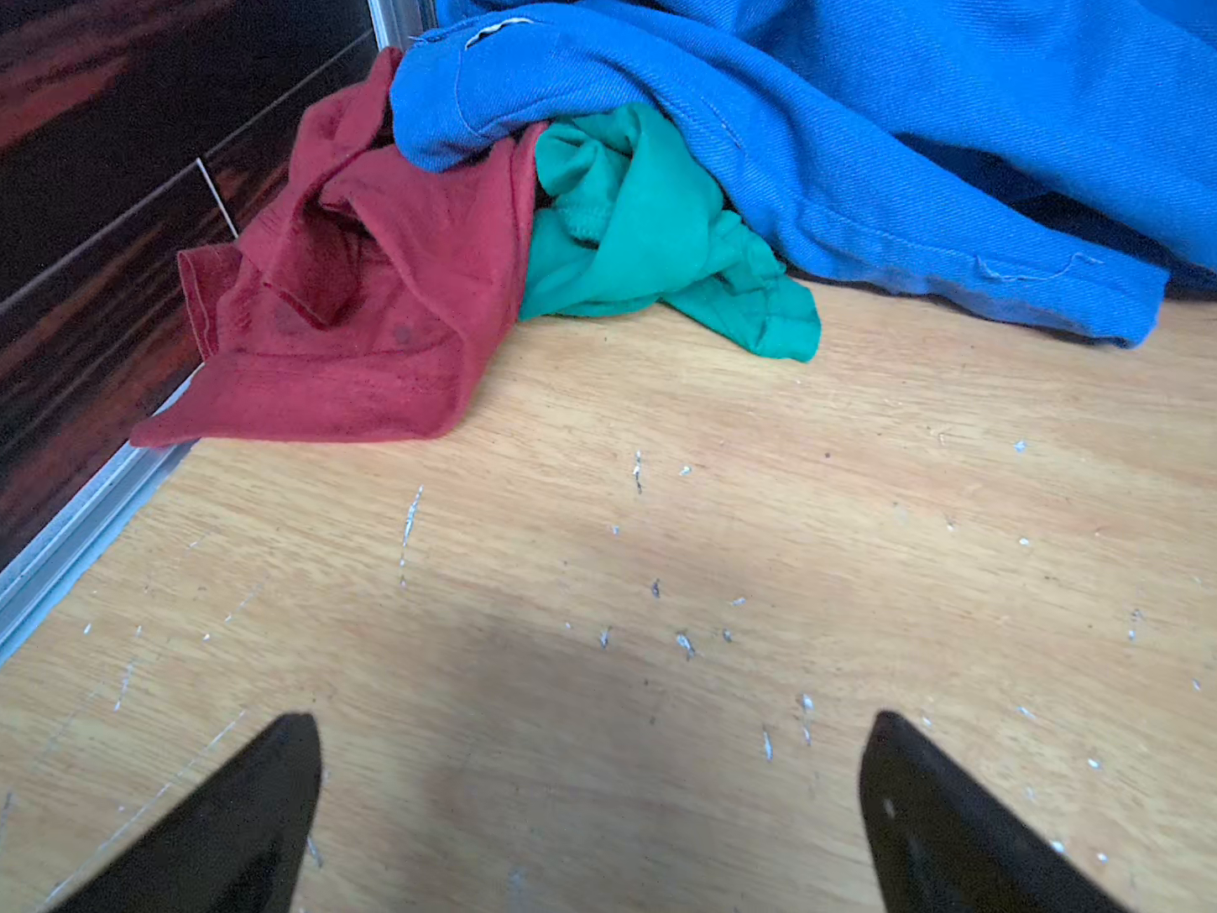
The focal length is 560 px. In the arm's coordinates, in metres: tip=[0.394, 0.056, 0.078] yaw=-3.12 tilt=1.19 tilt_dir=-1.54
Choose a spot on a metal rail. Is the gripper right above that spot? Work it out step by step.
Metal rail: pixel (13, 593)
Where the gripper would land: (564, 818)
Offset right in the picture ≈ -0.208 m
Offset up in the picture ≈ 0.070 m
Picture right, in the arm's axes = (cos(yaw), sin(yaw)) = (cos(-3.12), sin(-3.12)) = (-1.000, -0.022)
Picture up, in the arm's axes = (-sin(yaw), cos(yaw)) = (0.022, -1.000)
Move = offset right × picture right + offset up × picture up = -0.208 × (-1.000, -0.022) + 0.070 × (0.022, -1.000) = (0.210, -0.065) m
Goal = tip + move = (0.394, 0.056) + (0.210, -0.065) = (0.604, -0.009) m
Distance to move = √(0.210² + (-0.065)²) = 0.220 m
Lined up (within 0.02 m)? 0.220 ≥ 0.02, so no
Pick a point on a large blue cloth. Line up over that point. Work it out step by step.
Large blue cloth: pixel (974, 87)
Where the gripper would land: (564, 818)
Offset right in the picture ≈ 0.157 m
Offset up in the picture ≈ 0.203 m
Picture right, in the arm's axes = (cos(yaw), sin(yaw)) = (cos(-3.12), sin(-3.12)) = (-1.000, -0.022)
Picture up, in the arm's axes = (-sin(yaw), cos(yaw)) = (0.022, -1.000)
Move = offset right × picture right + offset up × picture up = 0.157 × (-1.000, -0.022) + 0.203 × (0.022, -1.000) = (-0.153, -0.206) m
Goal = tip + move = (0.394, 0.056) + (-0.153, -0.206) = (0.241, -0.150) m
Distance to move = √((-0.153)² + (-0.206)²) = 0.257 m
Lined up to begin with (within 0.02 m)? 0.257 ≥ 0.02, so no
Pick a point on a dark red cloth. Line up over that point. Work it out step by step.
Dark red cloth: pixel (363, 305)
Where the gripper would land: (564, 818)
Offset right in the picture ≈ -0.091 m
Offset up in the picture ≈ 0.182 m
Picture right, in the arm's axes = (cos(yaw), sin(yaw)) = (cos(-3.12), sin(-3.12)) = (-1.000, -0.022)
Picture up, in the arm's axes = (-sin(yaw), cos(yaw)) = (0.022, -1.000)
Move = offset right × picture right + offset up × picture up = -0.091 × (-1.000, -0.022) + 0.182 × (0.022, -1.000) = (0.095, -0.180) m
Goal = tip + move = (0.394, 0.056) + (0.095, -0.180) = (0.489, -0.124) m
Distance to move = √(0.095² + (-0.180)²) = 0.204 m
Lined up to begin with (within 0.02 m)? 0.204 ≥ 0.02, so no
